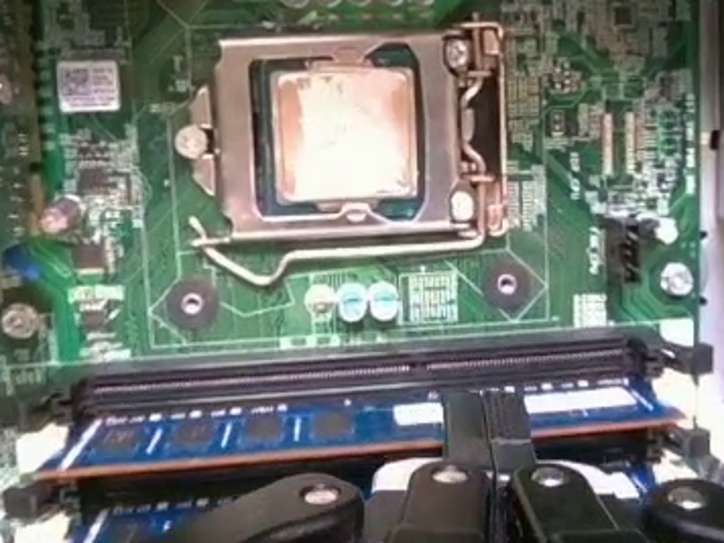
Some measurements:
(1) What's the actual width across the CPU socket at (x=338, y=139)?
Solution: roughly 0.048 m
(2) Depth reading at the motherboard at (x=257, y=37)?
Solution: roughly 0.181 m
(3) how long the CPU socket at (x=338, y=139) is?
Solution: roughly 0.075 m
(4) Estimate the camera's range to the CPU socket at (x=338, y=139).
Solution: roughly 0.184 m
